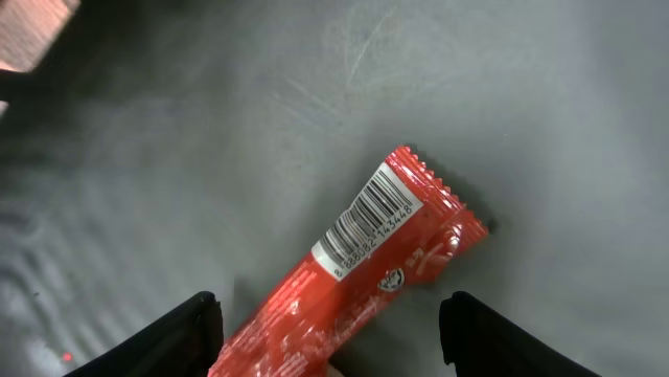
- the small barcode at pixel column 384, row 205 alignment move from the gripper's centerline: 0.01 m to the right; 0.03 m up
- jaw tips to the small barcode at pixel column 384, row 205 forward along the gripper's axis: 0.01 m
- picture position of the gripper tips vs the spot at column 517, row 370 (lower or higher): higher
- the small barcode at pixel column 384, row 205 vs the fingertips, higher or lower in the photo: higher
